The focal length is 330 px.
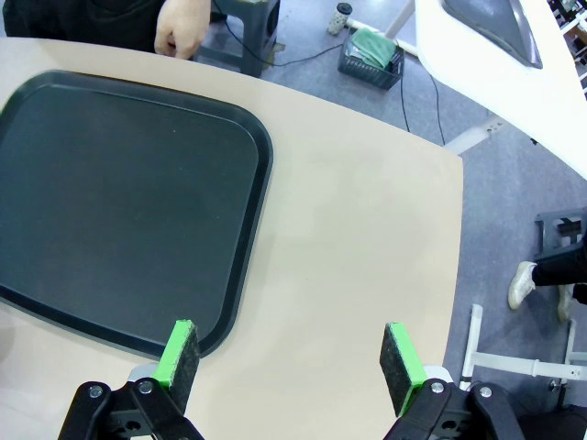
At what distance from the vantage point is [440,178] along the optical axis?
39.6cm

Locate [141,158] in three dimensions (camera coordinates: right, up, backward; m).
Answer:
(-0.157, 0.071, -0.311)

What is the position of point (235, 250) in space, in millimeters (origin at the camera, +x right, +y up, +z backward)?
(-57, -23, -316)

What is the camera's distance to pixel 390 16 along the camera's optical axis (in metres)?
1.524

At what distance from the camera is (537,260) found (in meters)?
1.297

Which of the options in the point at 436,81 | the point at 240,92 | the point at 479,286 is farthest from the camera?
the point at 436,81

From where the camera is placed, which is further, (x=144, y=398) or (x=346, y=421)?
(x=346, y=421)

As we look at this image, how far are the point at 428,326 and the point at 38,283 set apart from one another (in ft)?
1.406

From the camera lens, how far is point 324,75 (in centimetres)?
134.8

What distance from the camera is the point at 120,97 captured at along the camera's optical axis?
0.317 meters

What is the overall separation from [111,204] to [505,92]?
0.624 m

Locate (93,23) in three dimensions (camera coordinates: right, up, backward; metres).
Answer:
(-0.291, 0.295, -0.351)

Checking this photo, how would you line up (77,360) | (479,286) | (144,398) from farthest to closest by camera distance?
(479,286) > (77,360) > (144,398)

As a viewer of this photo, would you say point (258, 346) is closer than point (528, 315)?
Yes

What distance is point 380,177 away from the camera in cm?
37.4

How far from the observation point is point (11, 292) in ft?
0.818

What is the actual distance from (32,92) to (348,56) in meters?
1.267

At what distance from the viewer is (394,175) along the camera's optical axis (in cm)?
37.9

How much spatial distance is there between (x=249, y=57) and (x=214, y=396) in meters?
1.190

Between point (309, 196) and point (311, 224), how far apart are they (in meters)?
0.030

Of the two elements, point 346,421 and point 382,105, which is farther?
point 382,105

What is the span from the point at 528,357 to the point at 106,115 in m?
1.879

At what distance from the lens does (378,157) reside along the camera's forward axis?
14.92 inches
